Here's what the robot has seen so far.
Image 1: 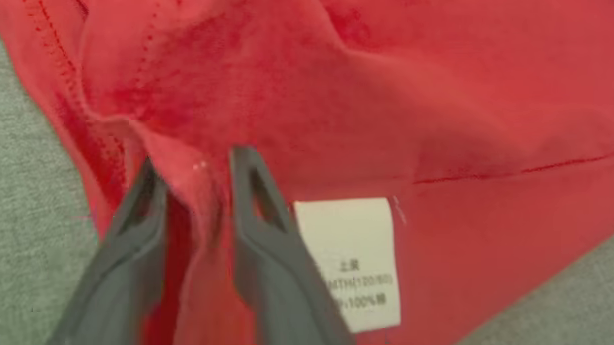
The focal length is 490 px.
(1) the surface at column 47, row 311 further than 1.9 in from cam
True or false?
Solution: True.
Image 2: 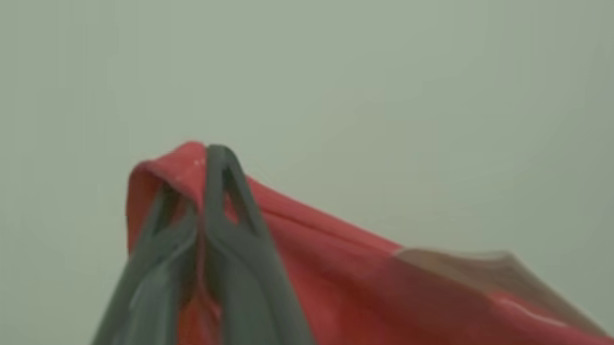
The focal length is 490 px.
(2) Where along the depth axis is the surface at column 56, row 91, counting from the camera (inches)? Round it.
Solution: Looks like 13 in.
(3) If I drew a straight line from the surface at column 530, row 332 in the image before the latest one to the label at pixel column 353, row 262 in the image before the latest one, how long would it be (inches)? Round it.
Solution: Approximately 2 in.
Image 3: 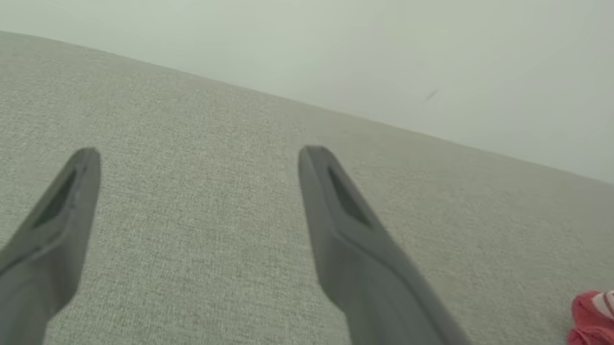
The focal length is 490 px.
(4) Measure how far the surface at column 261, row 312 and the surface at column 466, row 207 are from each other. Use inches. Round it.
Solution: That's roughly 8 in.
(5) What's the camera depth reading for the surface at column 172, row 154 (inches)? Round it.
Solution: Looks like 13 in.
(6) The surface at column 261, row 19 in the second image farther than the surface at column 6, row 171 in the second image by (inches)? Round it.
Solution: About 5 in further away.
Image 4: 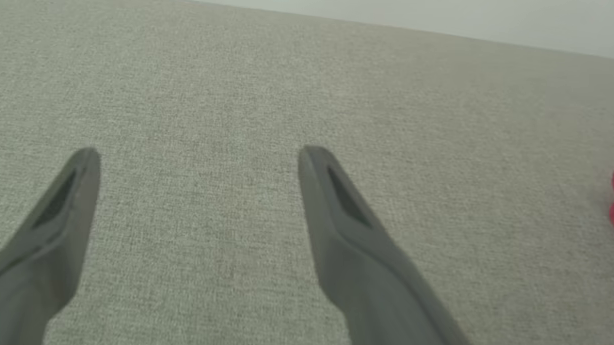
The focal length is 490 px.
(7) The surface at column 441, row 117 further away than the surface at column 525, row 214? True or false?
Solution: True.
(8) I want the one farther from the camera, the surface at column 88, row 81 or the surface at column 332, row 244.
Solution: My answer is the surface at column 88, row 81.
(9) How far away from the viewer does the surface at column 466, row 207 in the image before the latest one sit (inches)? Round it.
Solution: The surface at column 466, row 207 in the image before the latest one sits about 16 in away.
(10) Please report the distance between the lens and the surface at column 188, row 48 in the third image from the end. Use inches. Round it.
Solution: Maybe 15 in.
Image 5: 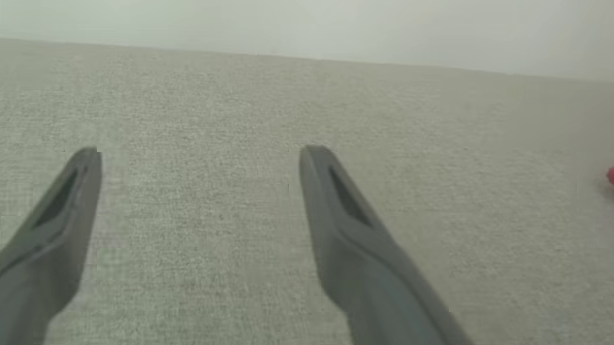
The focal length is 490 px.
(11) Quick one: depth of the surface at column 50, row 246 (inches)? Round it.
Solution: Close to 3 in.
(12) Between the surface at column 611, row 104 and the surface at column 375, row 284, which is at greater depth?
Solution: The surface at column 611, row 104 is more distant.
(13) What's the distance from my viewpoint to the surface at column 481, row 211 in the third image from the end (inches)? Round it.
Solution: Looks like 16 in.
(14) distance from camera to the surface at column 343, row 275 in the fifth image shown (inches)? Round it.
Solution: It's 3 in away.
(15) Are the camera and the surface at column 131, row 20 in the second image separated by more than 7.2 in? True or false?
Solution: True.
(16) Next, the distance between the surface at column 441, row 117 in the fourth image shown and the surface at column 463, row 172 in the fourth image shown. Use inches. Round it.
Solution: Around 2 in.
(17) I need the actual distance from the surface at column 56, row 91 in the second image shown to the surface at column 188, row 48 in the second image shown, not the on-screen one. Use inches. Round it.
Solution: Roughly 5 in in a straight line.
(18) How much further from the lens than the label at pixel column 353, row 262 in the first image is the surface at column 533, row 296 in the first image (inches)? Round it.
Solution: Roughly 1 in.
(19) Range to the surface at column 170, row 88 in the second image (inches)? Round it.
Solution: I'd say 15 in.
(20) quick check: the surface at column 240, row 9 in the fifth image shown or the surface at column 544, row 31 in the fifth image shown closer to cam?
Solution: The surface at column 240, row 9 in the fifth image shown sits closer.
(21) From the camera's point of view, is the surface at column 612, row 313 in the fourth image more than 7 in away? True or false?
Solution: True.
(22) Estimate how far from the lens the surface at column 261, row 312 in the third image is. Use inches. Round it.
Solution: Depth: 10 in.
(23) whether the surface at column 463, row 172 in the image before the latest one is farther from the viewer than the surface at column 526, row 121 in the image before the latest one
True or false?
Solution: False.
